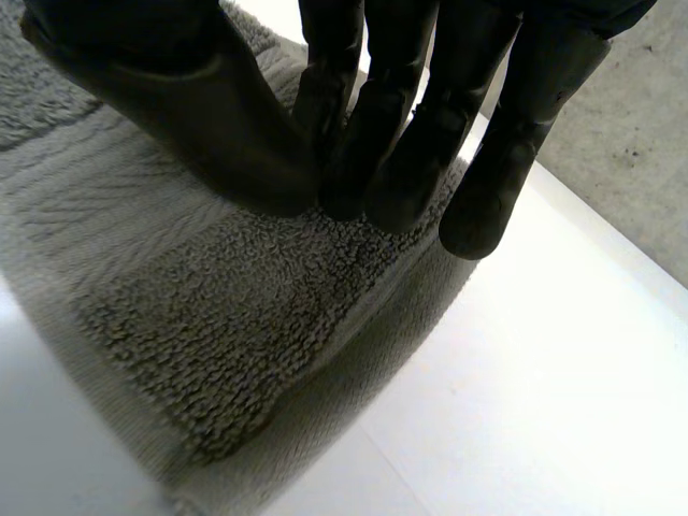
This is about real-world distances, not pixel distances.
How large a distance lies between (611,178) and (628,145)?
0.042m

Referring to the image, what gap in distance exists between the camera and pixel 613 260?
1.297 ft

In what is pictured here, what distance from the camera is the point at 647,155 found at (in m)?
0.500

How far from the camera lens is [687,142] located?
1.561 ft

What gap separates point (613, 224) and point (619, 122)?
125 mm

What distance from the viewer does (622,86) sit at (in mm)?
499

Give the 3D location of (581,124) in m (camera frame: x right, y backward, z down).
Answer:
(0.306, -0.534, -0.166)

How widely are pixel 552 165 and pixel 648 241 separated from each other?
0.489 ft

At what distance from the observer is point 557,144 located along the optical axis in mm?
554

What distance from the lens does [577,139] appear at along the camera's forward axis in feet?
1.767

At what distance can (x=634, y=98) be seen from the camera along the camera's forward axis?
0.496 m

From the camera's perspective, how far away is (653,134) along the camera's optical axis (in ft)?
1.614

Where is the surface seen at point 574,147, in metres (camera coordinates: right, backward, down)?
(0.303, -0.543, -0.138)

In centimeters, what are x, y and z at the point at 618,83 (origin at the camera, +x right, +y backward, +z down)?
(33.3, -50.1, -20.5)

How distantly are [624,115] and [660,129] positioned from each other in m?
0.042

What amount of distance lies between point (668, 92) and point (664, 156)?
71 millimetres

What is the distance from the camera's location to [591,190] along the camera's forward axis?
541mm
